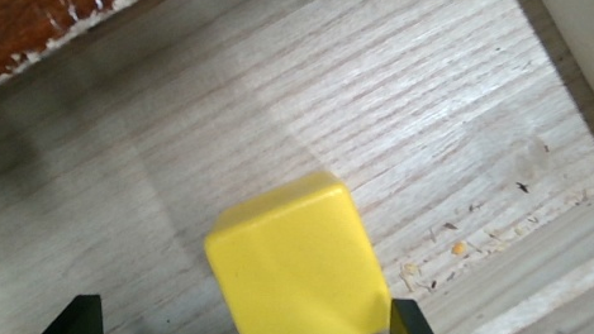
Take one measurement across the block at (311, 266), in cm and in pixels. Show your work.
True size ≈ 4.9 cm
Opposite edges: (227, 302), (369, 242)
Size in pixels = √((369 - 227)² + (302 - 242)²) = 154 px
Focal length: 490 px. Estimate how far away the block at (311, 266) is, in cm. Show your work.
Distance = focal length · true size / size in pixels = 490 · 4.9 / 154 = 15.6 cm
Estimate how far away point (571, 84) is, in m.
0.20
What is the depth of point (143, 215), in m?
0.20
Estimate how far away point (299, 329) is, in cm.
15.4
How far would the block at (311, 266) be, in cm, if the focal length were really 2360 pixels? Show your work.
Distance = focal length · true size / size in pixels = 2360 · 4.9 / 154 = 75.1 cm
